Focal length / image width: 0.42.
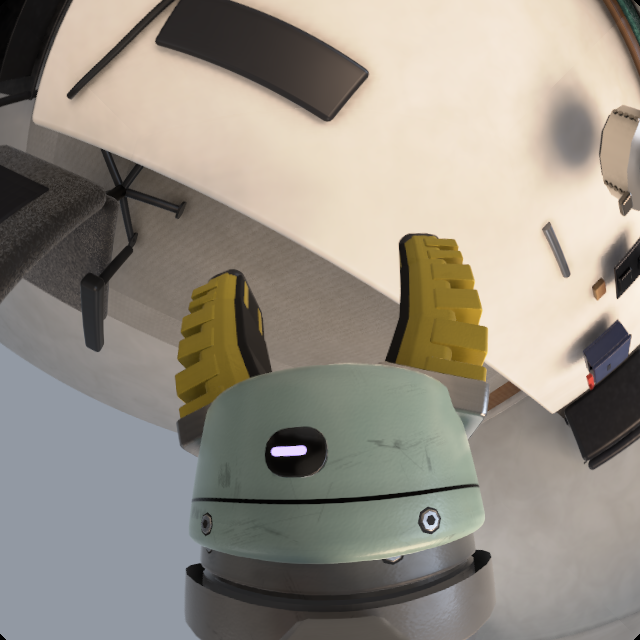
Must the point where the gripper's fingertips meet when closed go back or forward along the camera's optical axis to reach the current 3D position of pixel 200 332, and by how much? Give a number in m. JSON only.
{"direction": "back", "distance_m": 0.029}

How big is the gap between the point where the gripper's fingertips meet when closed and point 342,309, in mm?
1196

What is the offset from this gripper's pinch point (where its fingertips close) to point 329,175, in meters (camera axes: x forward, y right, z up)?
(0.103, 0.006, 0.118)

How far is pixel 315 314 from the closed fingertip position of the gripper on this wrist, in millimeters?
1208

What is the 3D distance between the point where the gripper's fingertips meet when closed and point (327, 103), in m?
0.165

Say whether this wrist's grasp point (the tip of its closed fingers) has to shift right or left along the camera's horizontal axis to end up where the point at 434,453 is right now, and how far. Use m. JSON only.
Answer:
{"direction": "right", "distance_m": 0.016}

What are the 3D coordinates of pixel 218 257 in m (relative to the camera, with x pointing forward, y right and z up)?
(1.075, -0.433, 0.266)

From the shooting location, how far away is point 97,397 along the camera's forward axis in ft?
6.690

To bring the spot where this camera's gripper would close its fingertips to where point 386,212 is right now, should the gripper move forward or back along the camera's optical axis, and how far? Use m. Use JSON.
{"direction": "forward", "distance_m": 0.129}

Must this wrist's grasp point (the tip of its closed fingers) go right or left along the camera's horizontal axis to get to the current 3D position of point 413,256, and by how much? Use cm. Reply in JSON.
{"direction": "right", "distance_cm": 3.3}

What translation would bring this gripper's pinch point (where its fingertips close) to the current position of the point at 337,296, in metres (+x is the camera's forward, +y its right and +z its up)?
(1.133, 0.079, 0.096)

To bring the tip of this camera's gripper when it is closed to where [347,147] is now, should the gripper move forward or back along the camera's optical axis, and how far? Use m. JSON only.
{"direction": "forward", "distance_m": 0.084}

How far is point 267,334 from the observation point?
1413 millimetres

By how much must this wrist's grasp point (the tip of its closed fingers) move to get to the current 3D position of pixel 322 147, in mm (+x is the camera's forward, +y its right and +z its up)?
(84, 0, 137)

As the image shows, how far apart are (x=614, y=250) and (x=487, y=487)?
2.731m

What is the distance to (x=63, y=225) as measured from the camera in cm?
27.5

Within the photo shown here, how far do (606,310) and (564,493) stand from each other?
2298 millimetres

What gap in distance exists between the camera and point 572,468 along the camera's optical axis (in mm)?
1332

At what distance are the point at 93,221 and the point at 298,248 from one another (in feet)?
2.533

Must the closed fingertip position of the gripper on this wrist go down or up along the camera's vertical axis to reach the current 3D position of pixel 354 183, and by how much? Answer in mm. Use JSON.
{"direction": "up", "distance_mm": 113}
